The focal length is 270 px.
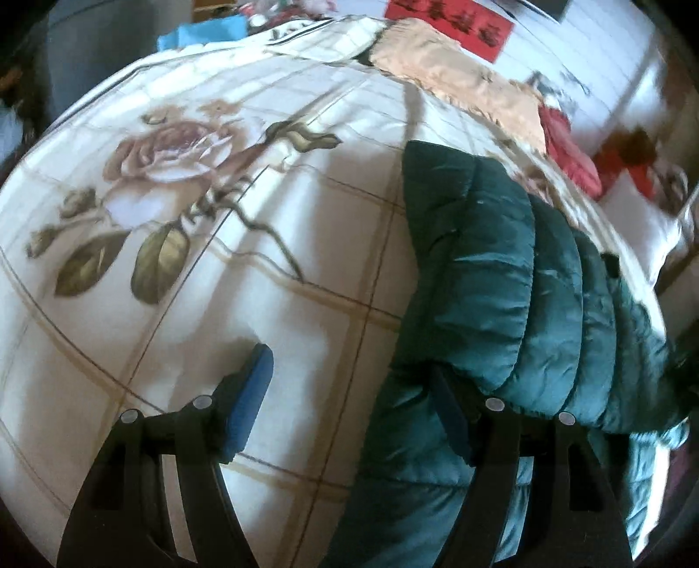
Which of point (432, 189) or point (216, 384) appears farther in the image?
point (432, 189)

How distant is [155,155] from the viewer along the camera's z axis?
17.5cm

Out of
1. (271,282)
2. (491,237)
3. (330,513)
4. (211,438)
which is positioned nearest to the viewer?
(211,438)

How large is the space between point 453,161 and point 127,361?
22.4 cm

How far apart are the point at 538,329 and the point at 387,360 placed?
78 millimetres

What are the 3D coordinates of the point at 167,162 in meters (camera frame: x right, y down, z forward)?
(-0.151, -0.104, 0.174)

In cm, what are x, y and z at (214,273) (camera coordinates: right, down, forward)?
(-7.2, -0.7, 13.5)

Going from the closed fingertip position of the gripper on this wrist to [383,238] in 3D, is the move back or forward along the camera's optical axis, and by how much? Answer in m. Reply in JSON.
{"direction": "forward", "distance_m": 0.050}

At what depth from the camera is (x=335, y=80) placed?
0.355m

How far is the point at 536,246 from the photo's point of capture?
11.7 cm

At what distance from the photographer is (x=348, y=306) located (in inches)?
5.83

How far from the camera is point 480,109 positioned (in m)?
0.624

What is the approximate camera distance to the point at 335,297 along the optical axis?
149 mm

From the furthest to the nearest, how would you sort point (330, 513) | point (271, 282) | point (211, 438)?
1. point (271, 282)
2. point (330, 513)
3. point (211, 438)

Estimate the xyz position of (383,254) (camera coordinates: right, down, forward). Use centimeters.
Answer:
(2.4, -2.0, 17.3)

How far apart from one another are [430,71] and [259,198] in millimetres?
800

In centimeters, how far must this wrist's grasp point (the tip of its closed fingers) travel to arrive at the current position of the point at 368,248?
7.4

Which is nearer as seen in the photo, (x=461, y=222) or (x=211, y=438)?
(x=211, y=438)

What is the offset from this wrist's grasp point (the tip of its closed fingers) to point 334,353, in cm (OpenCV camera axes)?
(-0.6, -0.1, 0.1)

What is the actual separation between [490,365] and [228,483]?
12.1 centimetres

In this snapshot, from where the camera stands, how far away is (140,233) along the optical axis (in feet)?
0.448

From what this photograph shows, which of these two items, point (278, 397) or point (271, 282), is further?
point (271, 282)

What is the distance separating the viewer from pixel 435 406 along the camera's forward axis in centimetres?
9.3

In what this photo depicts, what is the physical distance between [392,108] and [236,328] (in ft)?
1.219

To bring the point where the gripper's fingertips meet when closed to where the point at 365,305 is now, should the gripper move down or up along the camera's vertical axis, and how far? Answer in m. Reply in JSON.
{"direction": "up", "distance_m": 0.024}

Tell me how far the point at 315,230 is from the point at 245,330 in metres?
0.078

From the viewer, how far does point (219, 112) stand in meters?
0.230
